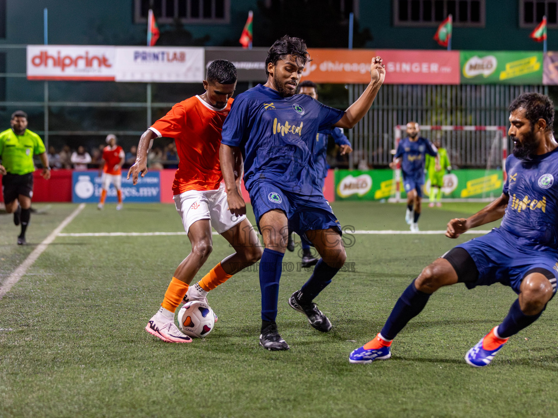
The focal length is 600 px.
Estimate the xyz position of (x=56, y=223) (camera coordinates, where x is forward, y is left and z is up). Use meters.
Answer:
(12.86, 4.70, -0.31)

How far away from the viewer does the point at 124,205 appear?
18.5m

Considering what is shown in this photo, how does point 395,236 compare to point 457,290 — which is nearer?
point 457,290

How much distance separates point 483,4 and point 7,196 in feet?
71.8

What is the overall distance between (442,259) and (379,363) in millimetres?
693

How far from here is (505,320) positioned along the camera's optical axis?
332cm

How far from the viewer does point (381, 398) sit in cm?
288

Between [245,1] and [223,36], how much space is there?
1.68 metres

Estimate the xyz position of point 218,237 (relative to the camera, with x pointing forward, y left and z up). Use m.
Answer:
(10.28, 1.02, -0.48)

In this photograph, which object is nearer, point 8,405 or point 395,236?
point 8,405

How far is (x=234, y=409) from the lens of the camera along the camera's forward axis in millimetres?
2749

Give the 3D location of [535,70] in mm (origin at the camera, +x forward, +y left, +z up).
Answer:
(20762, -8888, 4813)

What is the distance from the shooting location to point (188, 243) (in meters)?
9.36

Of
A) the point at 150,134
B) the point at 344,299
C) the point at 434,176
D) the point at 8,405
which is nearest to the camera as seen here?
the point at 8,405

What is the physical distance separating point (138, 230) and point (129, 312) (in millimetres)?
6735

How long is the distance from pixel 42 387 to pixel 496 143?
20.4m

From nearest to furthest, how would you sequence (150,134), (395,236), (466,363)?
(466,363) → (150,134) → (395,236)

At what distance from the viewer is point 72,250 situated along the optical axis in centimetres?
861

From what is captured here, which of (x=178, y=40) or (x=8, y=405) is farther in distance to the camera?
(x=178, y=40)

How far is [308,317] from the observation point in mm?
4270

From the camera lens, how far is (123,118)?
1001 inches

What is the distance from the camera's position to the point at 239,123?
3.84 meters

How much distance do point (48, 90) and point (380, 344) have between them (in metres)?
24.8
